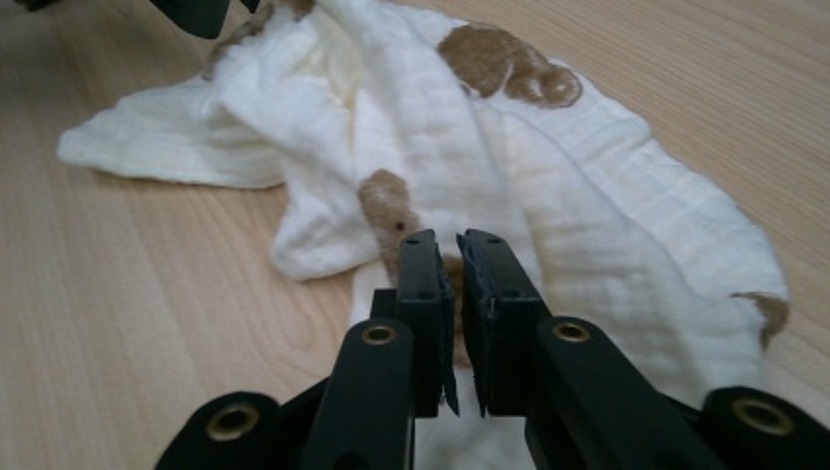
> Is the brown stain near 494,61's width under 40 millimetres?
yes
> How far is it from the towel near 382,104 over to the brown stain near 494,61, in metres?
Around 0.064 metres, point to point.
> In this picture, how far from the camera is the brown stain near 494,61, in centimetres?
Roughly 16.9 centimetres from the viewpoint.
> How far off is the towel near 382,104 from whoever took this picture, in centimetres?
It's about 13.1 centimetres away.
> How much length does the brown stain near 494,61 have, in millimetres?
That's around 55 millimetres.
